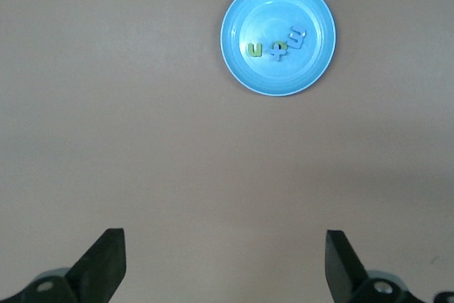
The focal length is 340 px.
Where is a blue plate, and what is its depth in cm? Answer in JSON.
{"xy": [266, 7], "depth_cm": 60.2}
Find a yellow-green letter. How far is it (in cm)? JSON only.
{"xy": [256, 49], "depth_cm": 61.3}
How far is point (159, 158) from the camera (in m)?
0.66
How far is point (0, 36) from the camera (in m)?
0.66
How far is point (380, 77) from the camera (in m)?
0.61
